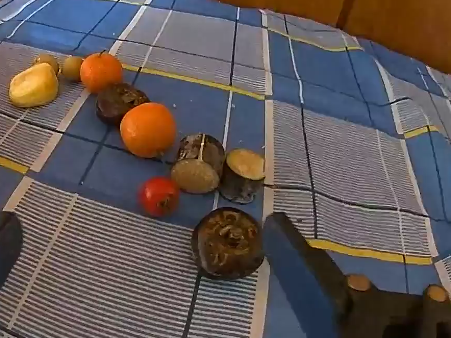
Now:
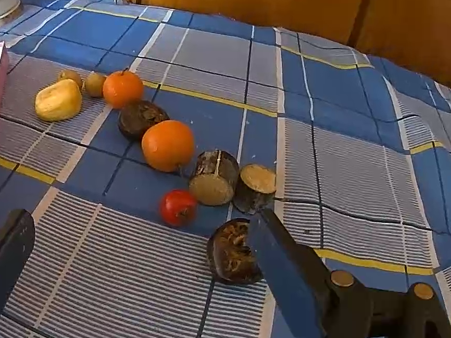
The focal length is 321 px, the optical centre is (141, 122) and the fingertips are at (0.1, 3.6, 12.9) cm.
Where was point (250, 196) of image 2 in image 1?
[238, 182]
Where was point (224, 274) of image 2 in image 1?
[210, 269]
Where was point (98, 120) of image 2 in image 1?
[75, 105]
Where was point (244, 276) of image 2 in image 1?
[232, 270]
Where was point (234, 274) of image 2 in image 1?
[222, 268]
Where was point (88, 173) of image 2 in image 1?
[64, 161]
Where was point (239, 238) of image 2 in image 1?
[226, 229]
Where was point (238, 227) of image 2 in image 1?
[224, 217]
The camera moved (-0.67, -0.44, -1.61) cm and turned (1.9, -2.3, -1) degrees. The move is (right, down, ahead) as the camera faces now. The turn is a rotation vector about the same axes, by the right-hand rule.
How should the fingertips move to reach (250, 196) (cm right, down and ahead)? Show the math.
In image 1: (238, 182)
Lens distortion: small
With the camera's turn undone = (238, 182) rotated by (-1.9, 2.3, 1) degrees = (252, 196)
Parallax in x = 252 − 250 = 2 px, too small to triangulate
Depth by eye ≈ 22.1 cm
Right of the camera ≈ 8.0 cm
Down from the camera ≈ 5.4 cm
From the fingertips = (right, down, depth) − fingertips = (8.0, 5.4, 22.1) − (0.1, 3.6, 12.9) = (7.9, 1.8, 9.2) cm
Would the fingertips close on that exact spot? no
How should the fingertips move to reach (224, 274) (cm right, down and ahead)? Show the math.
In image 1: (210, 269)
Lens distortion: too large to triangulate
Depth by eye ≈ 17.8 cm
Right of the camera ≈ 5.1 cm
Down from the camera ≈ 9.4 cm
From the fingertips = (right, down, depth) − fingertips = (5.1, 9.4, 17.8) − (0.1, 3.6, 12.9) = (5.0, 5.8, 4.9) cm
Would the fingertips close on that exact spot? no
